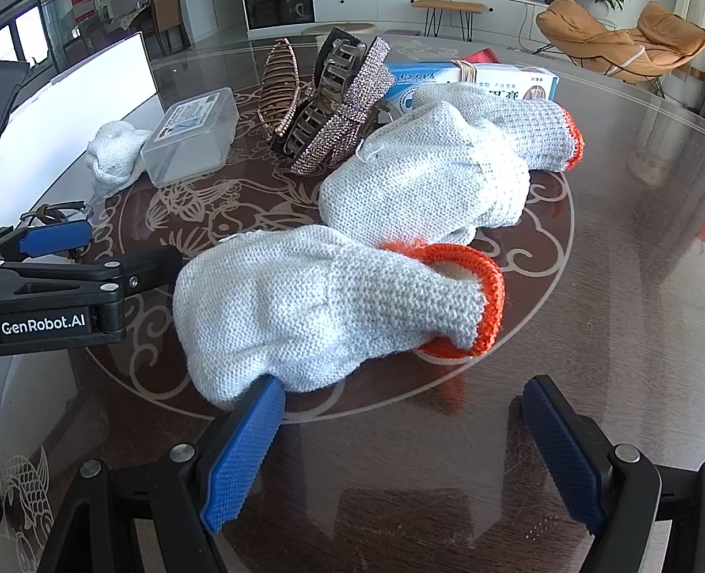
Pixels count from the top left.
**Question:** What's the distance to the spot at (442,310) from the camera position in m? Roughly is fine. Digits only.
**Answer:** 0.09

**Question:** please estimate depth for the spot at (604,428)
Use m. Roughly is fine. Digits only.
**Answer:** 0.10

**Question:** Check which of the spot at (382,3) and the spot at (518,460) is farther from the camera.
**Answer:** spot at (382,3)

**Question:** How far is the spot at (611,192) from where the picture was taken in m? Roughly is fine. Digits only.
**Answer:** 0.17

